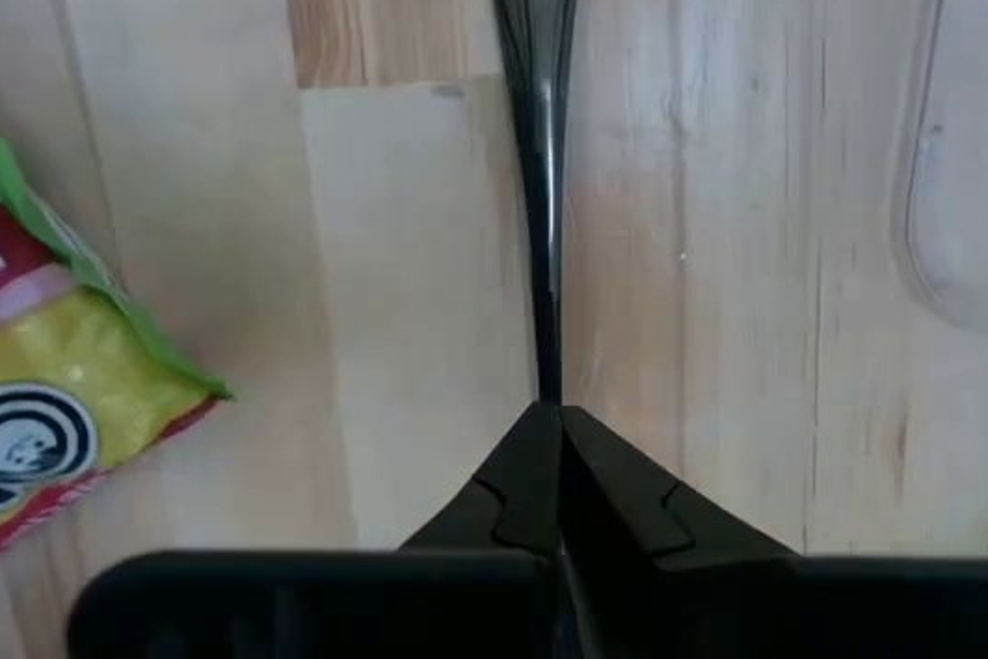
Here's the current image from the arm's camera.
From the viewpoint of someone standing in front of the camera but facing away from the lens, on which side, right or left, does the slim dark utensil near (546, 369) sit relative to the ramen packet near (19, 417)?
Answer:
right
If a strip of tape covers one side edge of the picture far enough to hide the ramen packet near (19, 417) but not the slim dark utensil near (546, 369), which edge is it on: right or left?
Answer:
left
